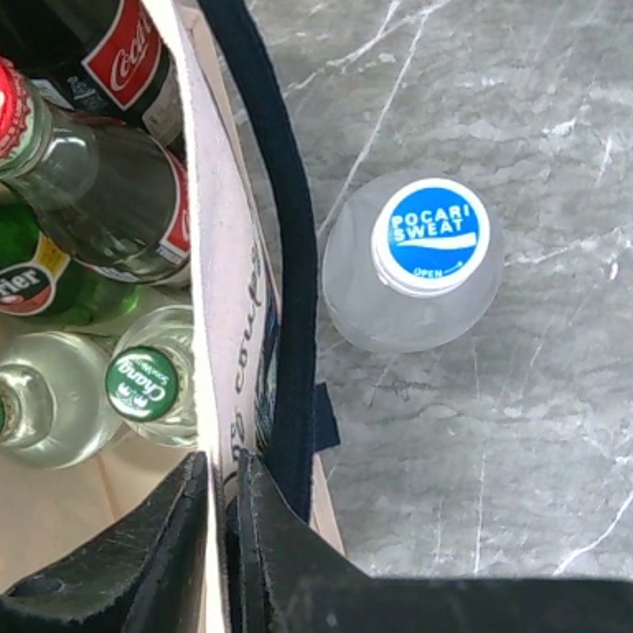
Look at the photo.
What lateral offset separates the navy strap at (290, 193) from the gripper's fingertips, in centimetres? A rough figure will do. 2 centimetres to the right
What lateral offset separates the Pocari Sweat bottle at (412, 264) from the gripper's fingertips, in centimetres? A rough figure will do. 5 centimetres to the right
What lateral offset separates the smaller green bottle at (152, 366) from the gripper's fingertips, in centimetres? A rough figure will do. 3 centimetres to the left
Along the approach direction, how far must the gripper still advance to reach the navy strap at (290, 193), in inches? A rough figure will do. approx. 6 inches
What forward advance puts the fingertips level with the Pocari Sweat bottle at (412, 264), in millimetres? approx. 57 millimetres
